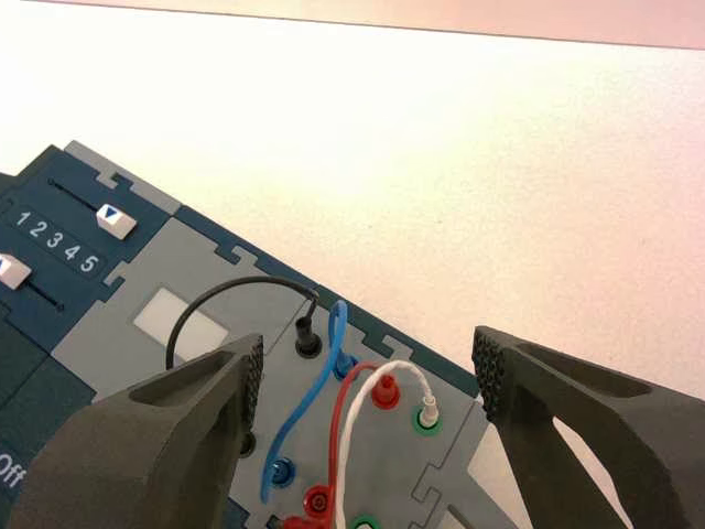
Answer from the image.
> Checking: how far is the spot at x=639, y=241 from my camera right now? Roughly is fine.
Depth: 35 cm.
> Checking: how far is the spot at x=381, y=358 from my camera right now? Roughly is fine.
Depth: 23 cm.
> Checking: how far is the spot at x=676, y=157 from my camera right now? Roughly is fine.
Depth: 38 cm.
